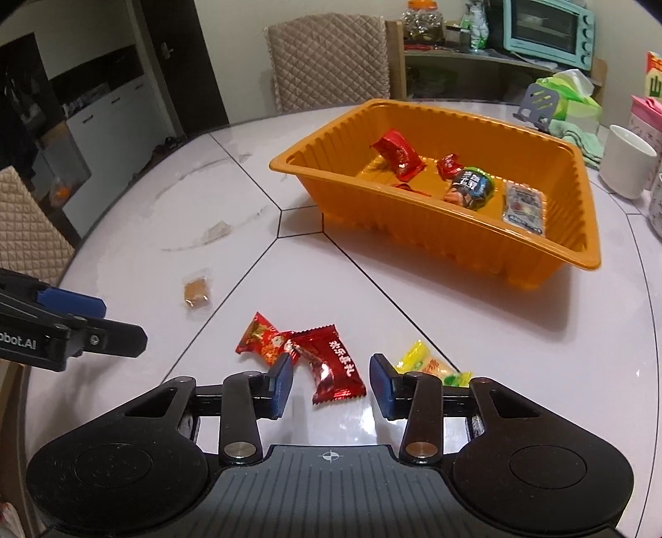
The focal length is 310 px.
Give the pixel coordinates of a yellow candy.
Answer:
(430, 366)

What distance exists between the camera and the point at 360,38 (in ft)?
2.741

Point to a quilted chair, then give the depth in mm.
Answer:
[326, 62], 907 mm

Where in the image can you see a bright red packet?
(260, 337)

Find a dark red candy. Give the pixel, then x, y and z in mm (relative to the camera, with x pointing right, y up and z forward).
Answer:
(333, 366), at (1, -50, 189)

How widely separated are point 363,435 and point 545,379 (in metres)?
0.132

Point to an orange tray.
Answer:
(550, 257)

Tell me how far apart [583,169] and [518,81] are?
1.138 metres

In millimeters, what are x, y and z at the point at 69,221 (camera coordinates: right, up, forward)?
(-1750, 435, 1475)

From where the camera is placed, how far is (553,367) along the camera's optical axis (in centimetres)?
17.4

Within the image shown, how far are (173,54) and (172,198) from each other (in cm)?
289.8

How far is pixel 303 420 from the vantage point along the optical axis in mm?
184

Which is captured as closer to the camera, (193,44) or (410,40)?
(410,40)

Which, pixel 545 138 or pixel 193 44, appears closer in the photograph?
pixel 545 138

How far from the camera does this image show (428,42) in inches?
32.56

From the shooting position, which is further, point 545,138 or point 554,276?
point 545,138

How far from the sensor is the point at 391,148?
32.2cm

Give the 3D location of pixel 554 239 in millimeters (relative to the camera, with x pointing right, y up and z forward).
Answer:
(197, 41, 220)

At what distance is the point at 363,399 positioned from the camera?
0.187 metres

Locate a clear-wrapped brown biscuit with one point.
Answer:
(196,289)

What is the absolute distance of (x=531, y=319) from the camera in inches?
7.94

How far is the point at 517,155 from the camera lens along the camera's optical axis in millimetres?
288

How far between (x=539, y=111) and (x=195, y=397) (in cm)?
53.9
